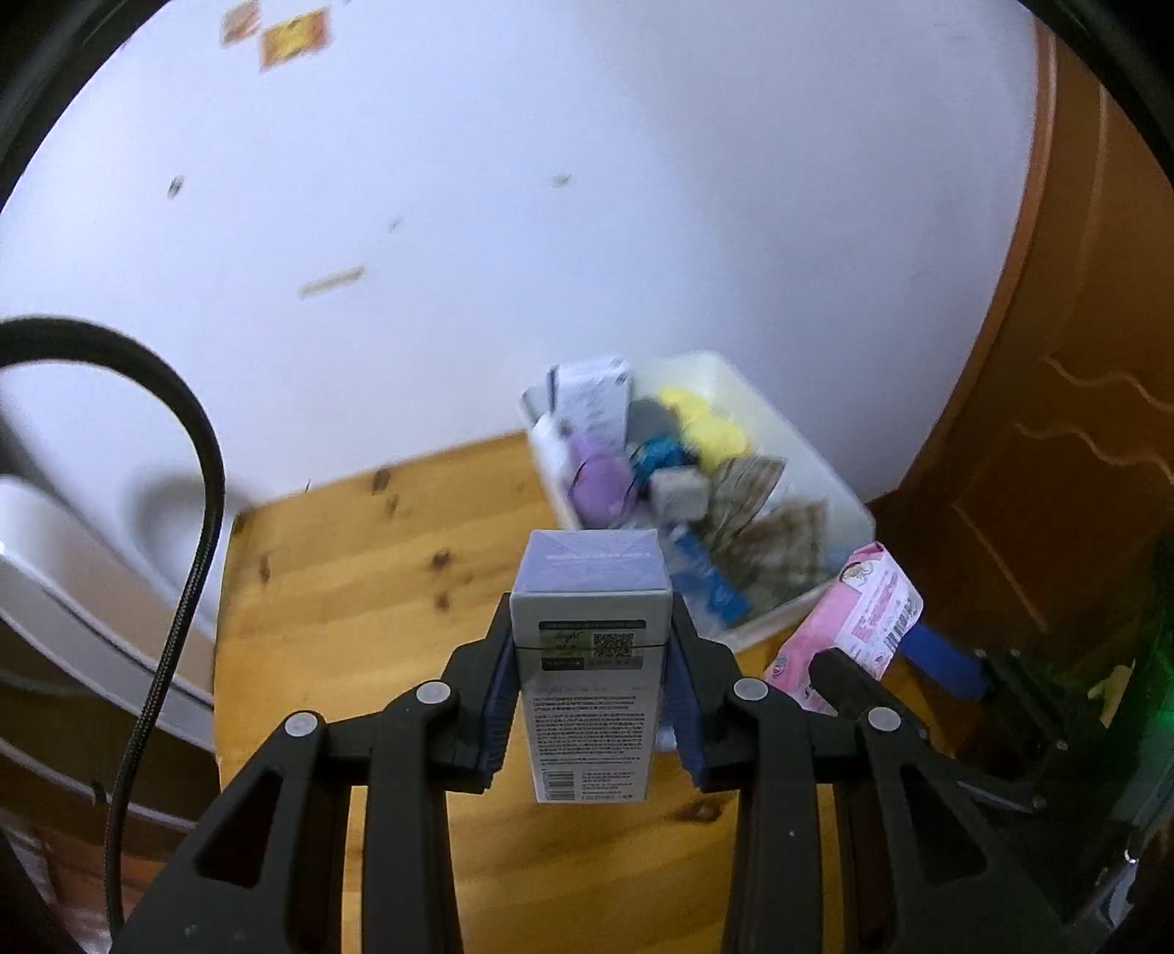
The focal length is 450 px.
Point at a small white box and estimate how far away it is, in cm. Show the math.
Position in the image: (588, 395)
Endpoints: (549, 401), (627, 405)
Apparent size = √((627 - 549)² + (405 - 401)²) = 78 px
Physical size ≈ 7.4 cm
Distance from the camera = focal length × physical size / apparent size = 450 × 7.4 / 78 = 42.7 cm
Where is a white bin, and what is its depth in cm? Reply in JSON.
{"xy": [703, 372], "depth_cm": 45.0}
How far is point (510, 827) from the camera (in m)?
0.26
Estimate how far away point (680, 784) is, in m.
0.27
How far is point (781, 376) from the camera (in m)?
0.62
